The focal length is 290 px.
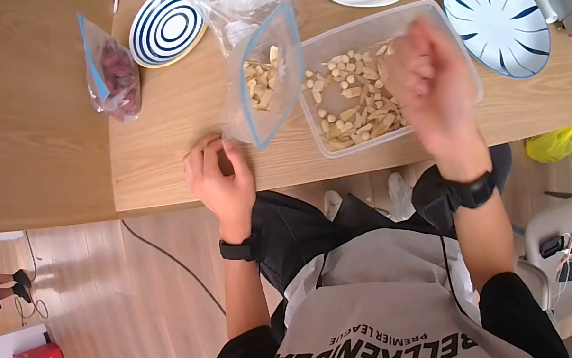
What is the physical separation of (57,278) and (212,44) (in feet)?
7.79

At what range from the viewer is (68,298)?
1.68 m

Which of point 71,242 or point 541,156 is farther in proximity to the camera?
point 71,242

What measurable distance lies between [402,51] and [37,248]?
282.6cm

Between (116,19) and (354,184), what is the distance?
1.04 meters

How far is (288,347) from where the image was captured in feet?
1.16

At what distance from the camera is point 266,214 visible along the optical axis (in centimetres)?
66.7

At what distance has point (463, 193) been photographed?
0.833 feet

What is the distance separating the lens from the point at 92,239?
62.49 inches

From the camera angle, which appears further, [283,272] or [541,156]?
[541,156]

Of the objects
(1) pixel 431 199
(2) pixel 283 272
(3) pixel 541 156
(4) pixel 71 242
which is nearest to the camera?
(1) pixel 431 199

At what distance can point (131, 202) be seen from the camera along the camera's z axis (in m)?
0.48

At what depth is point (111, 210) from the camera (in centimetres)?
48.5

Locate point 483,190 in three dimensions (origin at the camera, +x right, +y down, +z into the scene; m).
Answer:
(0.196, 0.015, 0.241)

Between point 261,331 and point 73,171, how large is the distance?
415mm

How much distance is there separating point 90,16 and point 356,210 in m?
0.76

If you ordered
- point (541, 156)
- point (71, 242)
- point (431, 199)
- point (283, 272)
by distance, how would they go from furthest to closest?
point (71, 242) > point (541, 156) > point (283, 272) > point (431, 199)

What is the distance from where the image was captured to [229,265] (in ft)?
1.34

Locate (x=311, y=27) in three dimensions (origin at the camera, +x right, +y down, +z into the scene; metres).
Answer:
(0.041, -0.227, 0.397)

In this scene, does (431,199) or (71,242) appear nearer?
(431,199)

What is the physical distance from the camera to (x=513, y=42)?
31.8 cm

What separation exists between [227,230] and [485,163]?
0.34 meters

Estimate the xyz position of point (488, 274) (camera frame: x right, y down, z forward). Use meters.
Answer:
(0.271, 0.132, 0.306)
